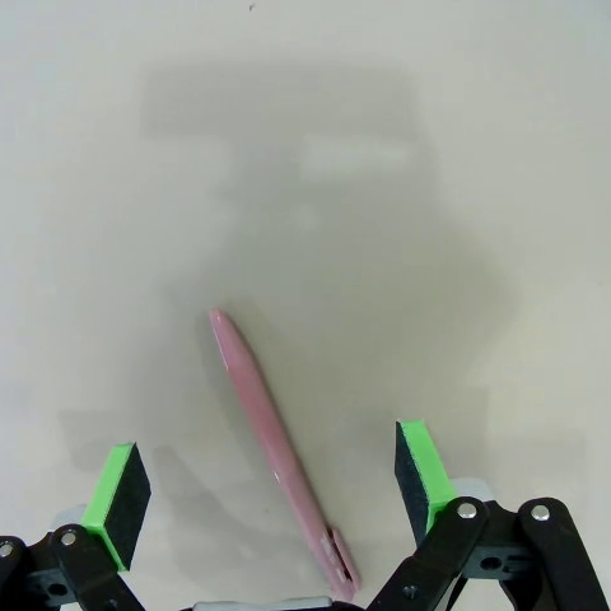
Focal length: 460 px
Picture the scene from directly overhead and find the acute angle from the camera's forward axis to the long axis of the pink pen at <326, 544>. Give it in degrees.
22°
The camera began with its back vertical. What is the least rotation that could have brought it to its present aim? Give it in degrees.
73°
